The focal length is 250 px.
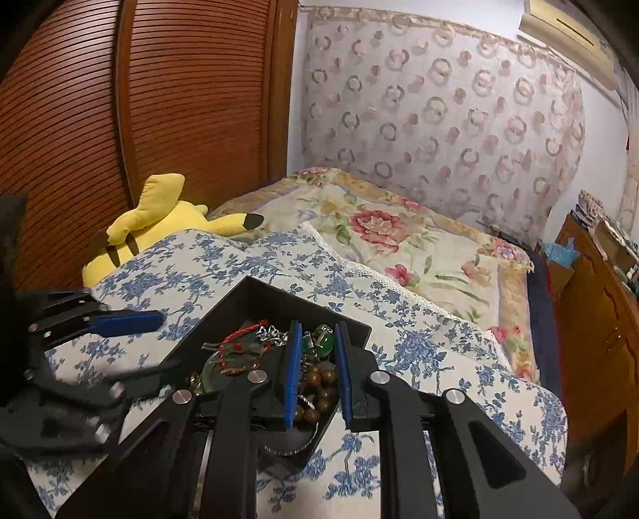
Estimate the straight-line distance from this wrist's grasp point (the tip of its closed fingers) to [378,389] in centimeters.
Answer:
5.8

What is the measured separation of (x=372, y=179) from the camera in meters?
1.93

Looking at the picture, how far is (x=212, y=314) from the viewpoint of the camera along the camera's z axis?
197mm

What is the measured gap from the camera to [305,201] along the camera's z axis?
104.9 cm

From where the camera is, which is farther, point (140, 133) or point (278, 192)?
point (278, 192)

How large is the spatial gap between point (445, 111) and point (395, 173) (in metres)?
0.66

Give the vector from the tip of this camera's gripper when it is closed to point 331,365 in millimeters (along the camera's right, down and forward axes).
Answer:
(11, 52, 84)

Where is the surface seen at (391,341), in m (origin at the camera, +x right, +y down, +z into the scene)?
(0.081, 0.079, 0.253)

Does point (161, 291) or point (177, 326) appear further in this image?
point (161, 291)

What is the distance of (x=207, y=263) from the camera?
32.9 centimetres

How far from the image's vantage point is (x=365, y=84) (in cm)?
147.1

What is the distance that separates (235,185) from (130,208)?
52.9 centimetres

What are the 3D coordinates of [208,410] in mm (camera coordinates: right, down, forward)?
(-36, 47, 66)

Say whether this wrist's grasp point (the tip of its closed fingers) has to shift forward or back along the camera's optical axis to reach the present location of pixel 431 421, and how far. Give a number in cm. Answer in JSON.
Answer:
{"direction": "back", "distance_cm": 6.5}

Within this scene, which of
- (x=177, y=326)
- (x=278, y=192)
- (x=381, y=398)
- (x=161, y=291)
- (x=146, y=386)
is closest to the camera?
(x=381, y=398)

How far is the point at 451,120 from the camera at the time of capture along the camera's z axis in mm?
1334

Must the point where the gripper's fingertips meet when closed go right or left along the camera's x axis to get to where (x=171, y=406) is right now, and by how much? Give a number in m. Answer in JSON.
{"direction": "left", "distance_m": 0.047}

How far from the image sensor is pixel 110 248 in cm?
43.6

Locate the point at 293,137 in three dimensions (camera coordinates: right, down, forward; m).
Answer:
(-0.226, -1.210, 2.009)

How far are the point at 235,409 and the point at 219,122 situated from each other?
1.06 m

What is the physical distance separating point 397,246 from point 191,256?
0.75 metres

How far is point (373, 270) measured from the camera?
744mm

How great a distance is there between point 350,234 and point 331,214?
14.9 centimetres

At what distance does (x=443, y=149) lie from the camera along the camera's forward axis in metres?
1.49

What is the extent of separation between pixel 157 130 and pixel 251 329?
79.4 cm

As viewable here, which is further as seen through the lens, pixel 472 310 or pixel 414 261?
pixel 414 261

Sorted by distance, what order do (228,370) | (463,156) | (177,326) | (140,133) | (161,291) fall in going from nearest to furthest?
(228,370)
(177,326)
(161,291)
(140,133)
(463,156)
